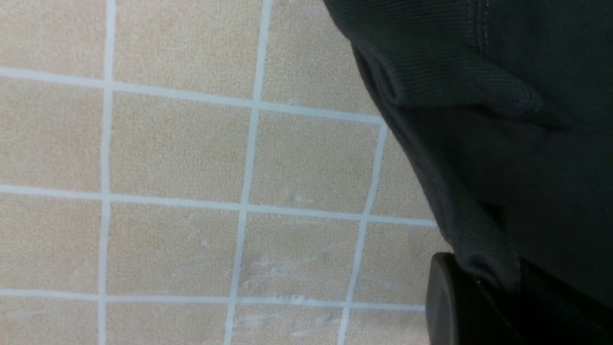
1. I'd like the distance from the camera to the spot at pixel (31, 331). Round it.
It's 0.16 m away.
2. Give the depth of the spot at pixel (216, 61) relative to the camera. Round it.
0.15 m from the camera.
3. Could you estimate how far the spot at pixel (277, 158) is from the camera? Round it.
Depth: 0.16 m.
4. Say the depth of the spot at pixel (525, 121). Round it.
I'd say 0.16 m.
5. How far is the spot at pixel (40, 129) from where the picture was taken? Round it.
Close to 0.14 m.
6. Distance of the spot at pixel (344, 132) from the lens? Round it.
Maybe 0.16 m.
